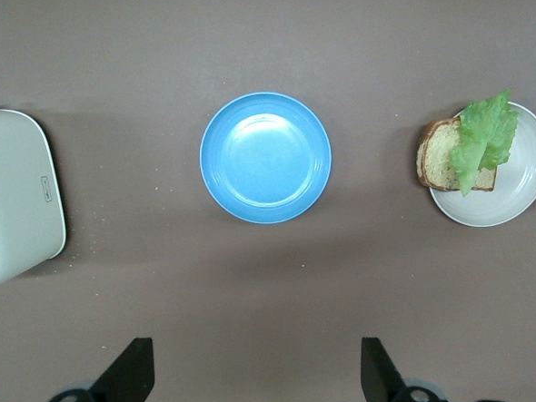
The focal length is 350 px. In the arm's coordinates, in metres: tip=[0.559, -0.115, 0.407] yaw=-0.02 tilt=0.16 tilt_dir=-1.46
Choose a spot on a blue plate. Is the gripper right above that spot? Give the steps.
Blue plate: at (264, 157)
Where the gripper would land: (268, 187)
Error right in the image ≈ -0.004 m
Error up in the image ≈ 0.048 m
Image right, in the arm's axes = (cos(yaw), sin(yaw)) = (cos(-0.02), sin(-0.02)) = (1.000, -0.020)
Image up, in the arm's axes = (-sin(yaw), cos(yaw)) = (0.020, 1.000)
Move = error right × image right + error up × image up = -0.004 × (1.000, -0.020) + 0.048 × (0.020, 1.000) = (-0.003, 0.048) m
New position = tip + move = (0.559, -0.115) + (-0.003, 0.048) = (0.556, -0.067) m
Distance to move = √((-0.003)² + 0.048²) = 0.048 m
Lined up (within 0.02 m)? 0.048 ≥ 0.02, so no
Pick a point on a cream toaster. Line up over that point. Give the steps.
Cream toaster: at (14, 194)
Where the gripper would land: (268, 187)
Error right in the image ≈ -0.323 m
Error up in the image ≈ 0.019 m
Image right, in the arm's axes = (cos(yaw), sin(yaw)) = (cos(-0.02), sin(-0.02)) = (1.000, -0.020)
Image up, in the arm's axes = (-sin(yaw), cos(yaw)) = (0.020, 1.000)
Move = error right × image right + error up × image up = -0.323 × (1.000, -0.020) + 0.019 × (0.020, 1.000) = (-0.323, 0.025) m
New position = tip + move = (0.559, -0.115) + (-0.323, 0.025) = (0.236, -0.090) m
Distance to move = √((-0.323)² + 0.025²) = 0.324 m
Lined up before the move (within 0.02 m)? 0.324 ≥ 0.02, so no
